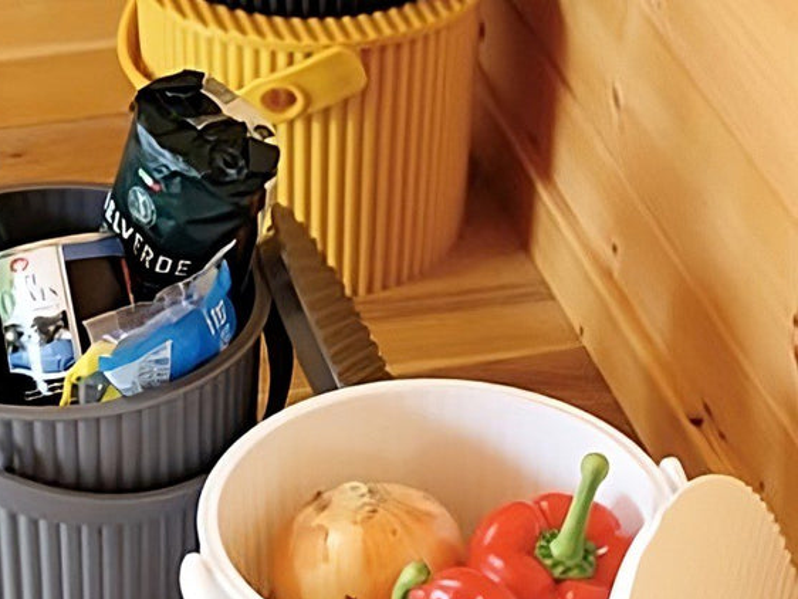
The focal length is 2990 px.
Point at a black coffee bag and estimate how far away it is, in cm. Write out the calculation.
Position in the image: (189, 182)
Edge pixels: (152, 295), (212, 80)
Apparent span = √((212 - 152)² + (295 - 80)²) = 223 px
True span ≈ 10.9 cm
Depth = focal length · true span / apparent span = 2990 · 10.9 / 223 = 146.1 cm
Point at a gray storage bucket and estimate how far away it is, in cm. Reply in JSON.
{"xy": [37, 537], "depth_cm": 146.7}
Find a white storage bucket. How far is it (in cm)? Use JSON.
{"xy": [466, 481], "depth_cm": 147.0}
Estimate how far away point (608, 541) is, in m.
1.384
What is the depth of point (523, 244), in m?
1.891
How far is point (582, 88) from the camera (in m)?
1.763
